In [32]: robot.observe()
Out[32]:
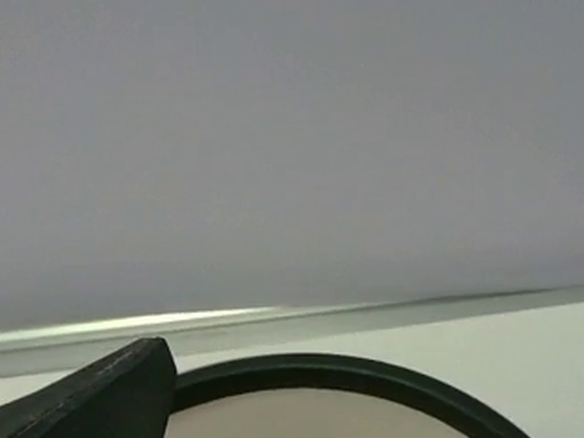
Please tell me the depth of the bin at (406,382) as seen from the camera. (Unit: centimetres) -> Roughly 23.1 cm
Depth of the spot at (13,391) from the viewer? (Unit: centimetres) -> Roughly 58.7 cm
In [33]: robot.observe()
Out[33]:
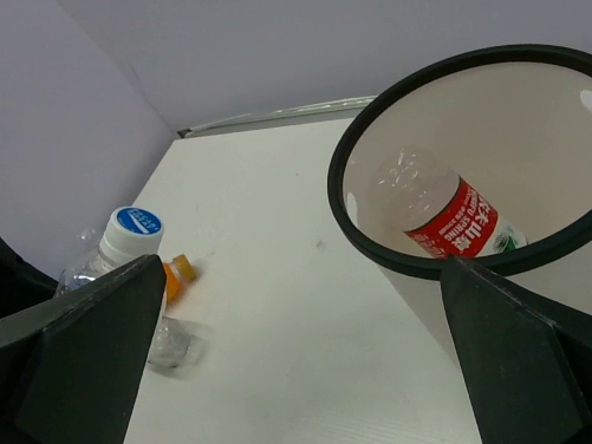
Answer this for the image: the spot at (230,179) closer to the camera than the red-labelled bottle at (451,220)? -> No
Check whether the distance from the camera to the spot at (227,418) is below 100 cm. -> Yes
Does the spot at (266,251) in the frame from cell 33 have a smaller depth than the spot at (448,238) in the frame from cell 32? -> No
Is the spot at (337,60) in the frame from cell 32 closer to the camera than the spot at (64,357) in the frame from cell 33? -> No
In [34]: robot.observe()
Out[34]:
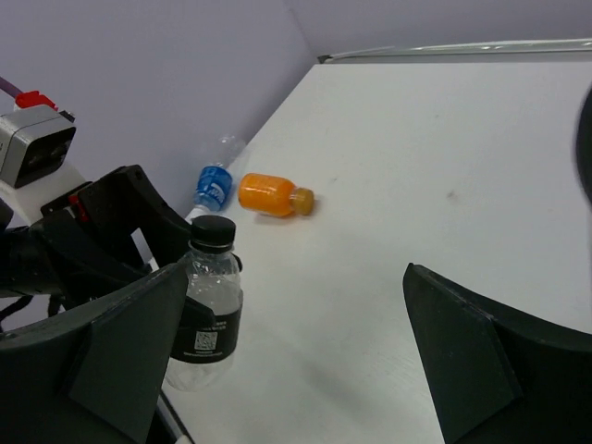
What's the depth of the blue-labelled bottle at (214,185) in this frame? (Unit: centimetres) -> Roughly 68.2 cm
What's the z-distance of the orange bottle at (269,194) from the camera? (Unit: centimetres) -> Roughly 56.2 cm
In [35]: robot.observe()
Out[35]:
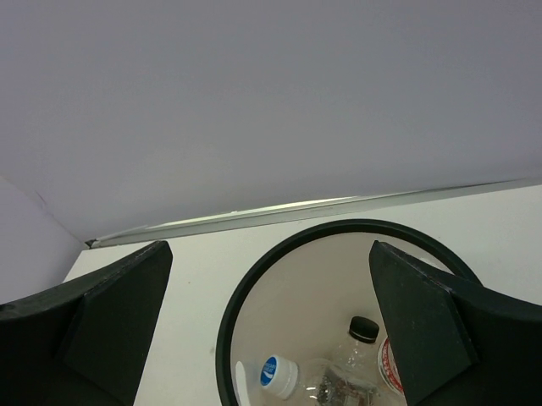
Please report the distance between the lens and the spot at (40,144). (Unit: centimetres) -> Roughly 67.2 cm
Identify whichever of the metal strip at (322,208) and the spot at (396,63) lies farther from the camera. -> The metal strip at (322,208)
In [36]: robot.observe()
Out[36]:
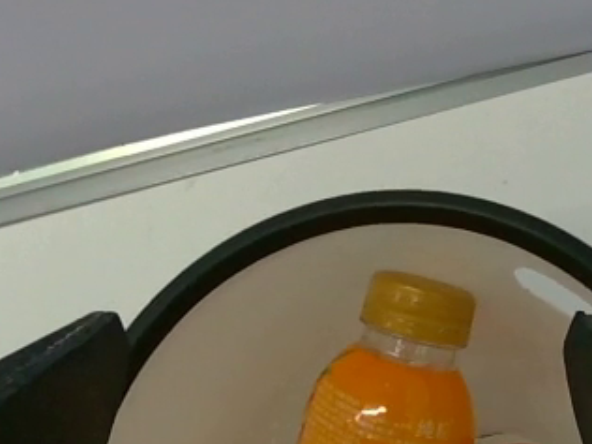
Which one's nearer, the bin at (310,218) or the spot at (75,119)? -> The bin at (310,218)
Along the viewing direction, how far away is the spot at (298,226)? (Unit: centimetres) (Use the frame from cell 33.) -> Roughly 68.1 cm
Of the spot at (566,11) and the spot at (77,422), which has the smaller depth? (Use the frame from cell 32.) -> The spot at (77,422)
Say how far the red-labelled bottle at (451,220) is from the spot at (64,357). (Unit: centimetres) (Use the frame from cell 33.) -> Roughly 29.8 cm
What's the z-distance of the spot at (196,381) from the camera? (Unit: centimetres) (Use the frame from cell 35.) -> Roughly 50.8 cm
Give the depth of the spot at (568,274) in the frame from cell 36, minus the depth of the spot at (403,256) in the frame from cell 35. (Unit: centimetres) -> 11.2 cm
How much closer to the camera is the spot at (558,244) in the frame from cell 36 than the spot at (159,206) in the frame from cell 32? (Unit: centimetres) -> 32.0 cm
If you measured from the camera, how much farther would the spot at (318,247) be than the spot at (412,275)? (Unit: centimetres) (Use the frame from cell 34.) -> Roughly 39.3 cm
